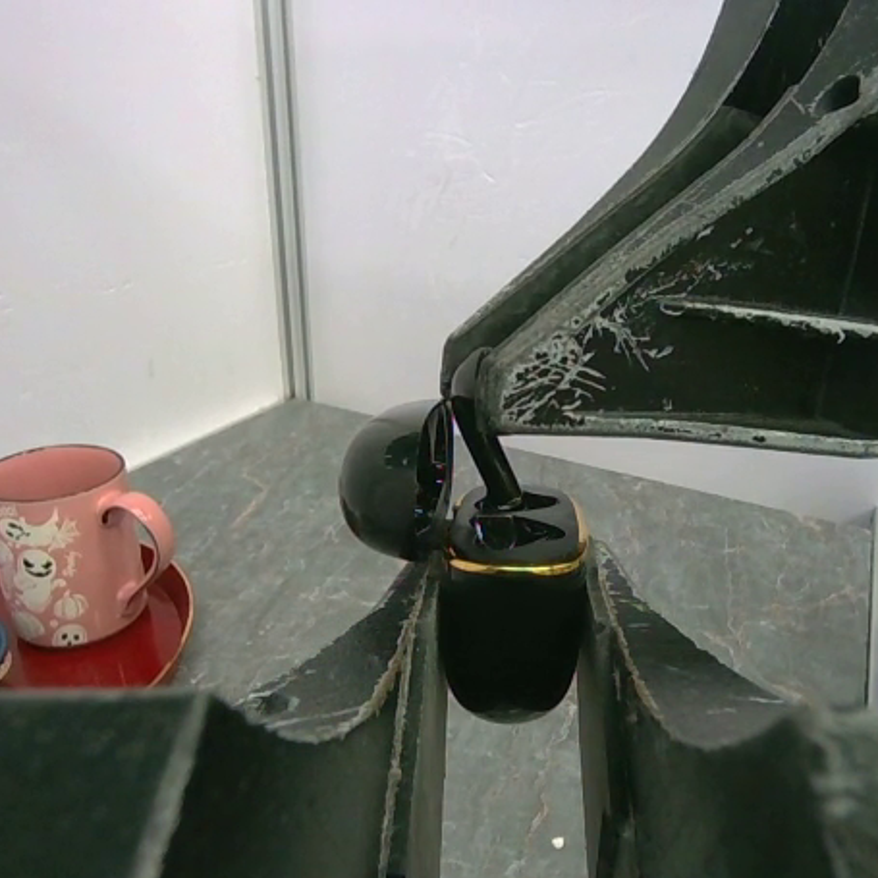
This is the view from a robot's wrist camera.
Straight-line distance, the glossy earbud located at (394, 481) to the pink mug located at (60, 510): 434 mm.
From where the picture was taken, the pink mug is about 467 mm away.
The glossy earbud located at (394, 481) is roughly 19 mm across.
